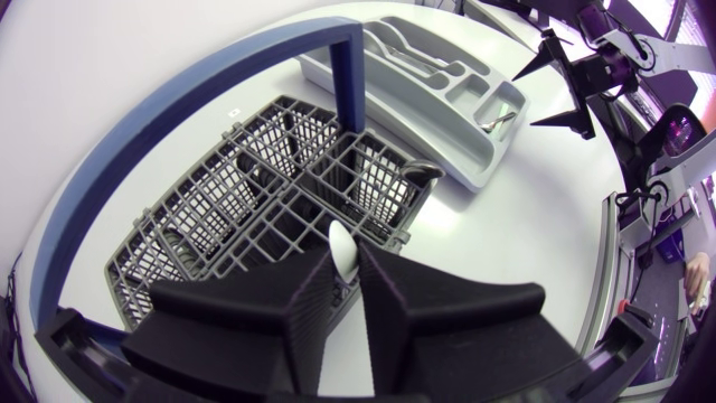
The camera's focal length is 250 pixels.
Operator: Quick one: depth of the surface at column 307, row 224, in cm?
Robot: 14.3
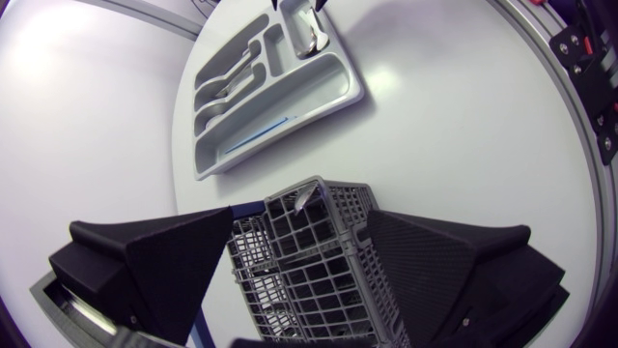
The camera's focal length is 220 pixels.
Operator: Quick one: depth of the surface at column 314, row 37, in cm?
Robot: 33.0
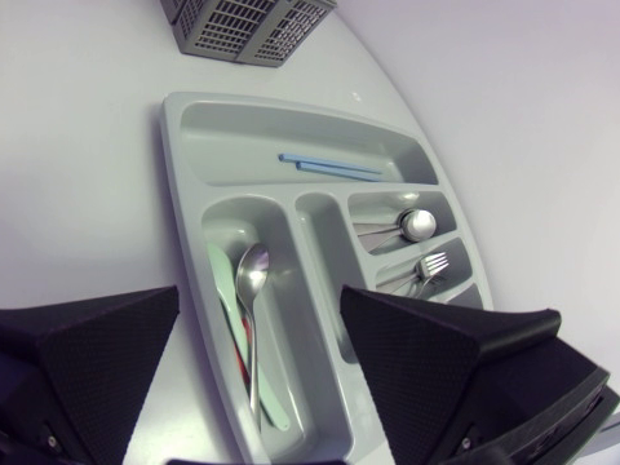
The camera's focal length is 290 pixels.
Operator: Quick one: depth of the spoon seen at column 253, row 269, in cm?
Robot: 19.0
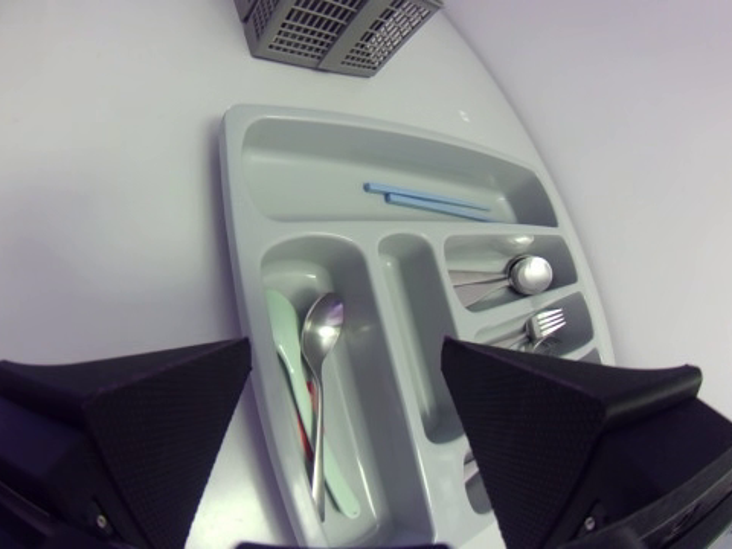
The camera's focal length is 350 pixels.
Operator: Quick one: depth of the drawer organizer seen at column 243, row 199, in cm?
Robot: 16.2
